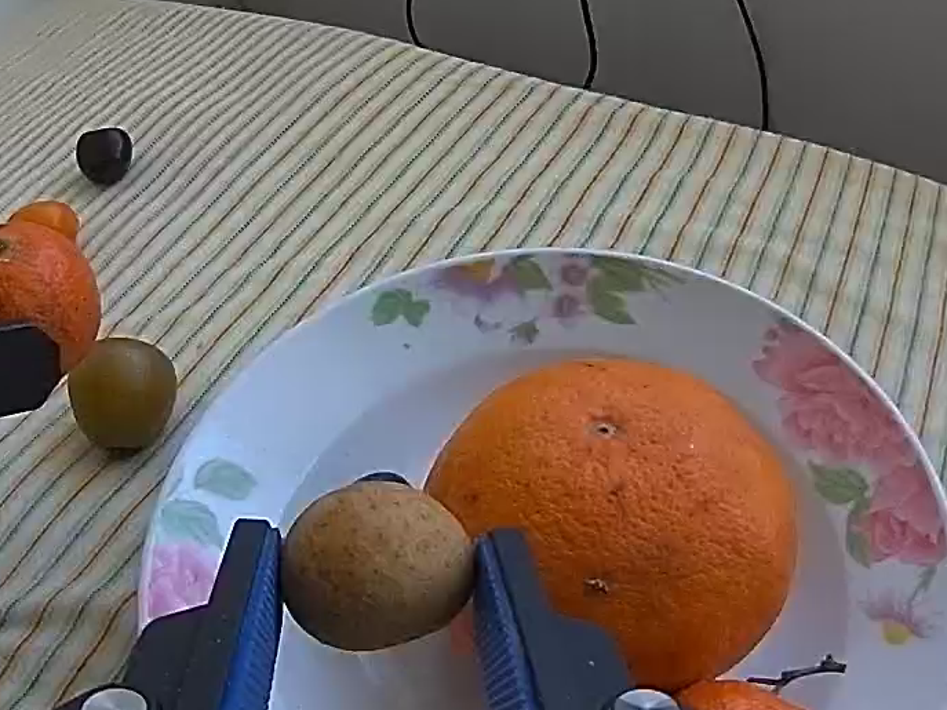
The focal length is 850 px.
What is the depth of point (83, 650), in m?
0.193
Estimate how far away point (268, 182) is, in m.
0.319
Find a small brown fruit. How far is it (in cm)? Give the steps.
Position in the image: (378, 564)
Opposite edges: (348, 484), (405, 644)
Size in pixels = √((405 - 348)² + (644 - 484)²) = 170 px
Physical size ≈ 2.4 cm
Distance from the camera = focal length · physical size / size in pixels = 850 · 2.4 / 170 = 12.0 cm
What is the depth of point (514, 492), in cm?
14.3
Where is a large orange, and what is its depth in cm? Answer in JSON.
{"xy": [619, 520], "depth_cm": 13.4}
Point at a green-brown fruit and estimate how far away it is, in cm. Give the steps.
Position in the image: (123, 393)
Opposite edges: (122, 337), (122, 455)
Size in pixels = 455 - 337 = 118 px
Physical size ≈ 3.3 cm
Distance from the camera = focal length · physical size / size in pixels = 850 · 3.3 / 118 = 23.8 cm
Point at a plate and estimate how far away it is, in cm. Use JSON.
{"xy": [654, 306], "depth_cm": 21.6}
